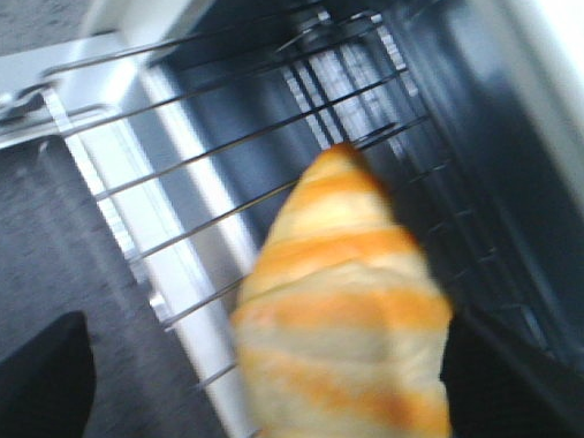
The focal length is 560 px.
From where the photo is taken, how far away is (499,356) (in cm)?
9.2

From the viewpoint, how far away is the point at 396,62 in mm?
324

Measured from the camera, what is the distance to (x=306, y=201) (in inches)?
6.94

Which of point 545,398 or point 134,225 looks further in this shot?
point 134,225

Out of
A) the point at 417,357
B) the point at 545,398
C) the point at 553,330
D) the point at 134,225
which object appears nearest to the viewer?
the point at 545,398

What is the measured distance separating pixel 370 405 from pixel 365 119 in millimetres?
188

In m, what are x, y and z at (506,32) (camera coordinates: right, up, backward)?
(0.040, 0.035, -0.107)

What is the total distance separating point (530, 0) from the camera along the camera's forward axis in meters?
0.10

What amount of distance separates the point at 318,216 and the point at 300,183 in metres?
0.02

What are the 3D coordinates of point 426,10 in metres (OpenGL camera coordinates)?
(0.075, 0.115, -0.312)

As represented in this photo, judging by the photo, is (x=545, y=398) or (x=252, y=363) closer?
(x=545, y=398)

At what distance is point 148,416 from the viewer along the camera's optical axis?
243 mm

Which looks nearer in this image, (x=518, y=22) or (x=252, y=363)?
(x=518, y=22)

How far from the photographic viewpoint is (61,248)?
0.24 metres

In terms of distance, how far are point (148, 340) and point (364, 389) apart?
11.9cm

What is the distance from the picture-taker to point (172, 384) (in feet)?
0.82

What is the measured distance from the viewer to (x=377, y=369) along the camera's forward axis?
0.541ft

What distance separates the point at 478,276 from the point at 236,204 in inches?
6.20

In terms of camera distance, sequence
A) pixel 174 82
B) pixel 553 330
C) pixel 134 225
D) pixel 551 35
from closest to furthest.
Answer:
pixel 551 35
pixel 134 225
pixel 174 82
pixel 553 330

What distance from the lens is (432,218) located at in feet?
1.06

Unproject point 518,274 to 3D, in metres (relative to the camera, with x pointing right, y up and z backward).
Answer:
(0.130, -0.032, -0.332)

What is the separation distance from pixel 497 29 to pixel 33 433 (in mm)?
104

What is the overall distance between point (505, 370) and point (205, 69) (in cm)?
21.8
